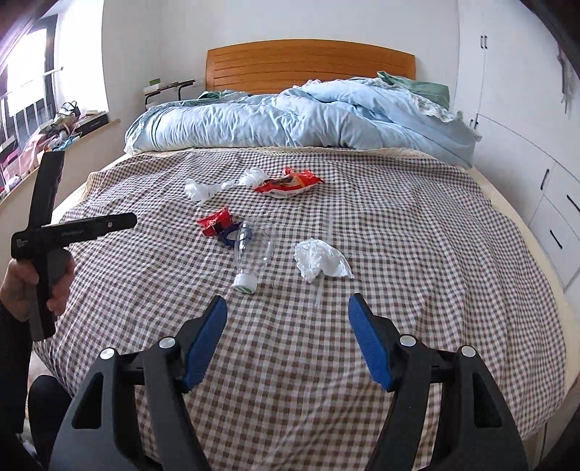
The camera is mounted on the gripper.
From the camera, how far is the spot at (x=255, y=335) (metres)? 0.24 m
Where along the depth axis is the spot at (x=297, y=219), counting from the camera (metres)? 0.42 m
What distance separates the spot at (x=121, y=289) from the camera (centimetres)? 26 cm
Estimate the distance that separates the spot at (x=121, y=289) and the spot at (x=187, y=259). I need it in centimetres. 12 cm
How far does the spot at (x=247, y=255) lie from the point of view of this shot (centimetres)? 35 cm
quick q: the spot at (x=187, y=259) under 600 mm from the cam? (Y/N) Y
